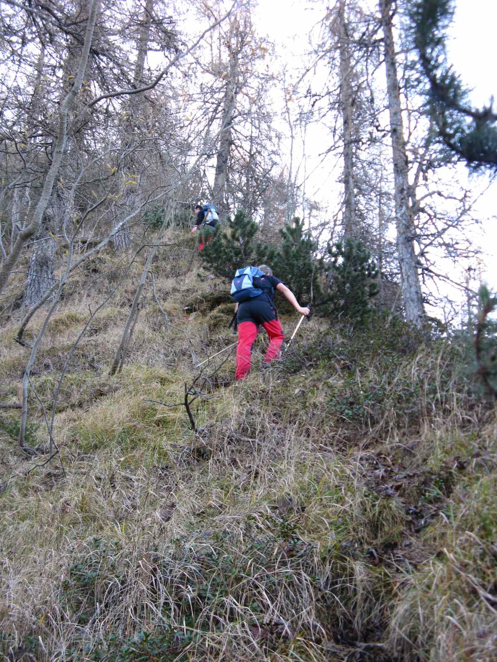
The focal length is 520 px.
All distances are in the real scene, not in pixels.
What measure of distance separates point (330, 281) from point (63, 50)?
15.5 feet

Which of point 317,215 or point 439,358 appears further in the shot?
point 317,215

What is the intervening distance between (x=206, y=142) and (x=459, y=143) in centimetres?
390

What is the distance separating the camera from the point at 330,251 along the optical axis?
7750mm

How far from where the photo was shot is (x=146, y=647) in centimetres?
274

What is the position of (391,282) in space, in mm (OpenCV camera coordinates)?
(2591, -874, 9328)

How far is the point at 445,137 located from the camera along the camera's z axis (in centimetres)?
297

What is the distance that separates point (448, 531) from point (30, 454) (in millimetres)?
3955

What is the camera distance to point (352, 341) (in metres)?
5.63

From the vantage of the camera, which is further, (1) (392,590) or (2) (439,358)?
(2) (439,358)

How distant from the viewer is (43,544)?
12.4ft

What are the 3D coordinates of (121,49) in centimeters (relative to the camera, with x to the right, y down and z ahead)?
(-170, -378, 692)

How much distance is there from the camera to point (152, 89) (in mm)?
7715

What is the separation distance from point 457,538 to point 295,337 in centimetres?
430

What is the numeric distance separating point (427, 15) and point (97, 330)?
277 inches

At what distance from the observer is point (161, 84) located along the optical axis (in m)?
7.57

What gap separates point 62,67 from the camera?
21.9 feet

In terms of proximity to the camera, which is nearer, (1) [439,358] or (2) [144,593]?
(2) [144,593]

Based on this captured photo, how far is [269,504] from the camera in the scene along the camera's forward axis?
3.57m

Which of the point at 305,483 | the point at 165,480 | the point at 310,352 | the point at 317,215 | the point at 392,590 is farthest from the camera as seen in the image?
the point at 317,215

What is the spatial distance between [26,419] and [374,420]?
3.71m

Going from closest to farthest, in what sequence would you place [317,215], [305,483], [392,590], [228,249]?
[392,590], [305,483], [228,249], [317,215]

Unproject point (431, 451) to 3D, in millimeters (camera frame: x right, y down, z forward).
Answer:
(1230, 808, 3459)
